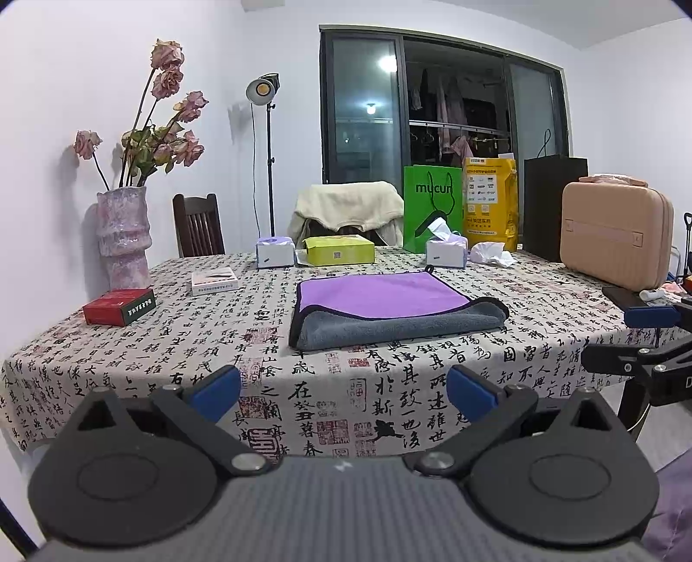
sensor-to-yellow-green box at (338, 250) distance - 813 mm.
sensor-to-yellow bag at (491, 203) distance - 923 mm.
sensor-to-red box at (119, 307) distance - 428 mm.
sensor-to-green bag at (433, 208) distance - 933 mm.
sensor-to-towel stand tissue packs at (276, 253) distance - 803 mm.
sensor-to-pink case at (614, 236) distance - 523 mm.
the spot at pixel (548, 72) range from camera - 2167 mm.
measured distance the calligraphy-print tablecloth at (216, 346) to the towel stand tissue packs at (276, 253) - 453 mm.
